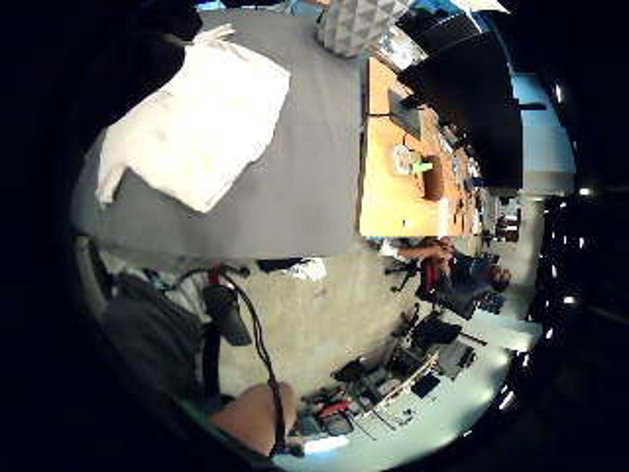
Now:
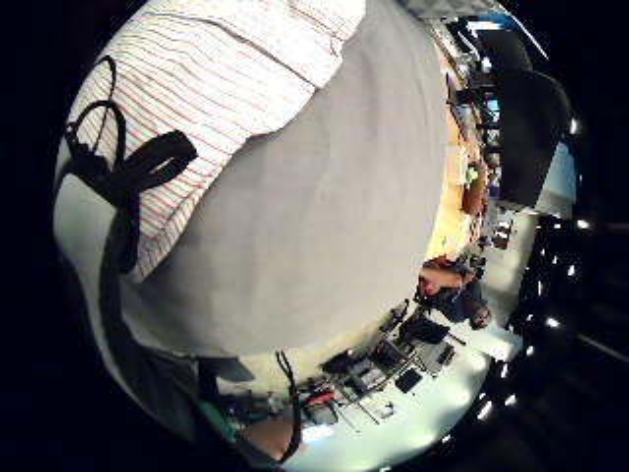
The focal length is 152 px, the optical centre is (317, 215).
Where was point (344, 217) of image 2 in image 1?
[280, 188]
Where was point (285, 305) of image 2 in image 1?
[259, 222]
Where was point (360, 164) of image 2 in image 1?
[284, 169]
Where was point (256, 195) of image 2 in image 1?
[249, 181]
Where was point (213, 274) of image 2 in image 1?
[234, 205]
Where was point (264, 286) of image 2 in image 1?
[251, 211]
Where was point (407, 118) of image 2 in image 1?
[312, 144]
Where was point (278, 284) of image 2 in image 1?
[256, 211]
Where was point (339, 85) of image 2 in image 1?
[273, 142]
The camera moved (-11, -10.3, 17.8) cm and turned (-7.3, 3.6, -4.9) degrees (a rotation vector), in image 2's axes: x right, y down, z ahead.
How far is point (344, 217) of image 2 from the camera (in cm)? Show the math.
Same point in image 1: (280, 188)
Lens distortion: small
Without the rotation = (280, 188) rotated by (7.3, -3.6, 4.9) degrees = (272, 163)
Shift in x = 272 - 344 = -72 px
Pixels from centre = 272 - 317 = -45 px
Depth = (focal length * move right - pixels from centre * move ahead) / shift = (152 * (-11) - (-45) * 17.8) / (-72) = (-1672 - (-801)) / (-72) = -871 / (-72) = 12.1 cm
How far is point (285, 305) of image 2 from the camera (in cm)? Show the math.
Same point in image 1: (259, 222)
Lens distortion: too large to triangulate
Depth: about 10.5 cm
